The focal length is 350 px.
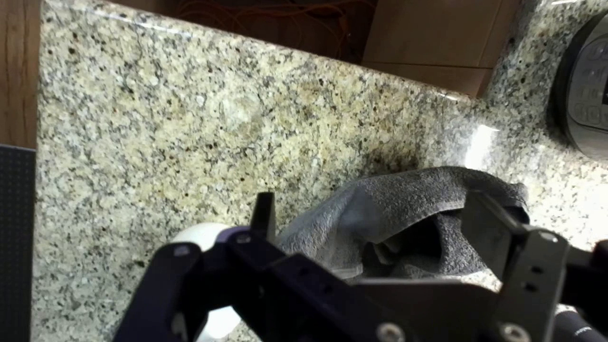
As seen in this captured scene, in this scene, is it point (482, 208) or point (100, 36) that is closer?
point (482, 208)

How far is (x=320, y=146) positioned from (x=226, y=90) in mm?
140

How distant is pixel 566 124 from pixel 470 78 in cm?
17.0

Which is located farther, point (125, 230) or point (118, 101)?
point (125, 230)

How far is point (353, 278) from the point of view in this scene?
53.3cm

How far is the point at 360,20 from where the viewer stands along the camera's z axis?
1.23 meters

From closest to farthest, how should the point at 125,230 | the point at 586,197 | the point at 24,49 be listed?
the point at 125,230, the point at 586,197, the point at 24,49

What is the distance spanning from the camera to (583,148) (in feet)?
1.56

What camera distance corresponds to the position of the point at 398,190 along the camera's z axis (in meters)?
0.41

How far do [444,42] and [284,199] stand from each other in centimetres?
48.6

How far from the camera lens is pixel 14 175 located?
47.36 inches

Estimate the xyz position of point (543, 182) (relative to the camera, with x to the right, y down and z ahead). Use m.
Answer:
(0.370, 0.017, 0.544)

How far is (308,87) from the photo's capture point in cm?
44.1

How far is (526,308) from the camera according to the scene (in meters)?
0.08

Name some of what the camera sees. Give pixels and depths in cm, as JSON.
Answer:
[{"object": "grey towel", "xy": [403, 204], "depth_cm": 39.9}]

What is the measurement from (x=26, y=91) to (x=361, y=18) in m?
1.15

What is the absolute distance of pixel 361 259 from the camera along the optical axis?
52.6 cm

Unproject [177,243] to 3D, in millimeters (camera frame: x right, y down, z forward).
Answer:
(-40, 23, 110)
